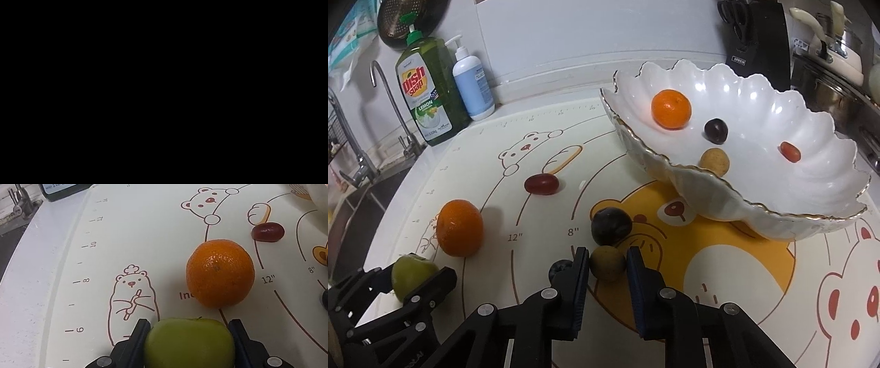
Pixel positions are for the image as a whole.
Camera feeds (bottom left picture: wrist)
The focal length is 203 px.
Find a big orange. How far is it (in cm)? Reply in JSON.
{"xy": [220, 273], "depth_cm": 12.5}
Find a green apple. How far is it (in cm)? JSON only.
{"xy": [188, 358], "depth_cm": 8.2}
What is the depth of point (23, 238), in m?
0.228
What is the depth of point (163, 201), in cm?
25.2
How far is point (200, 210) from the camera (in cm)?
23.3
